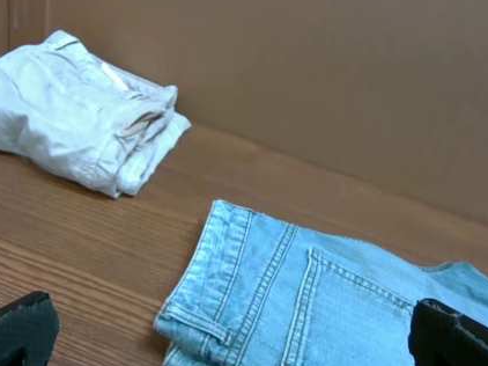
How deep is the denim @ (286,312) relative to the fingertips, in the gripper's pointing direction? Roughly 148 millimetres
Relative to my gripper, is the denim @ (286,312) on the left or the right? Right
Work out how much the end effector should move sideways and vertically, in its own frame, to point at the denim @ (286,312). 41 millimetres right, then 150 millimetres down
